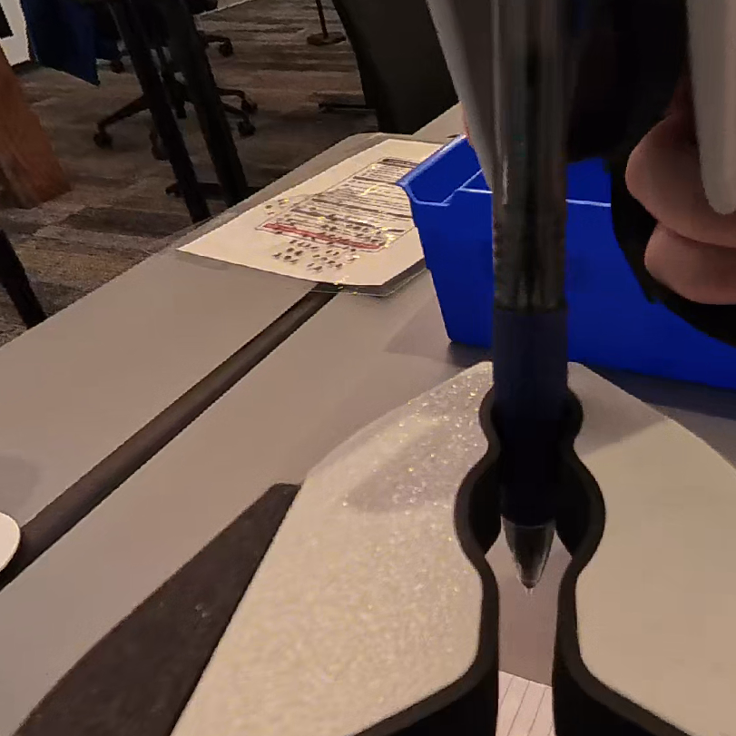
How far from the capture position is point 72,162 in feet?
11.376

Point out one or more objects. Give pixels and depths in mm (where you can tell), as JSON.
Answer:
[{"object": "blue bin", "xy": [701, 339]}, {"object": "pen", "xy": [525, 206], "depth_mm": 95}]

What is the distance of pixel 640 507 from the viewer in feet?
0.282

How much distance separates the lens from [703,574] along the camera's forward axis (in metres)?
0.075

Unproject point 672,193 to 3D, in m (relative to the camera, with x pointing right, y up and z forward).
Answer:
(0.063, 0.035, 0.140)

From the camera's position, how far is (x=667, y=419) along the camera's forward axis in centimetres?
10.2

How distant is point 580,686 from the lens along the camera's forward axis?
0.066 m

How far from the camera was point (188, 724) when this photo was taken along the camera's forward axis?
69mm

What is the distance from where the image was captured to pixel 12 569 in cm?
36.1

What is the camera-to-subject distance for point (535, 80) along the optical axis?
3.39 inches
